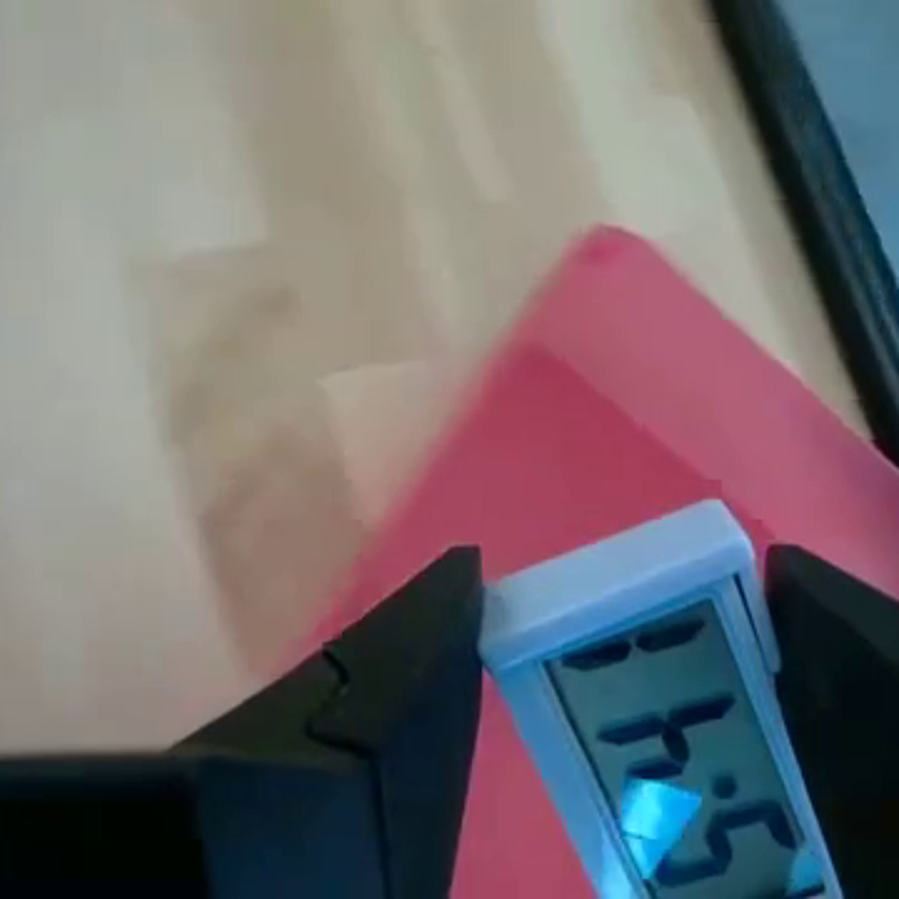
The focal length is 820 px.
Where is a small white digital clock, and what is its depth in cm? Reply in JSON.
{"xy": [625, 645], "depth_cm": 9.4}
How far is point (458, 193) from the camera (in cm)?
30.6
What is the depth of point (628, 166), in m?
0.350
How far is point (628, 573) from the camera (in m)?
0.095
